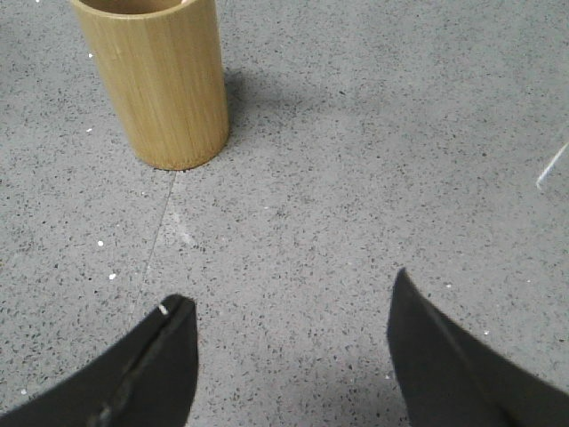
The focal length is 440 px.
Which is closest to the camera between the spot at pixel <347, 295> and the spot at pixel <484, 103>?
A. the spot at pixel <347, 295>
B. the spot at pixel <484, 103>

A. the spot at pixel <347, 295>

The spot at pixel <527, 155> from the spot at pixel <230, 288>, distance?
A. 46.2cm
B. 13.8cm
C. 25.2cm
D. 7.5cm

C. 25.2cm

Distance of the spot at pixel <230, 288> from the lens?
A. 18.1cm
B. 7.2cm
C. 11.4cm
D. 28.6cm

D. 28.6cm

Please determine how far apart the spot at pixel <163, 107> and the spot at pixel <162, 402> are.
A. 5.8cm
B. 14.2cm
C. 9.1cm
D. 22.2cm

D. 22.2cm

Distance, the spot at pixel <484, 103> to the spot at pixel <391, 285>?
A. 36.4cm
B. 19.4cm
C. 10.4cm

B. 19.4cm

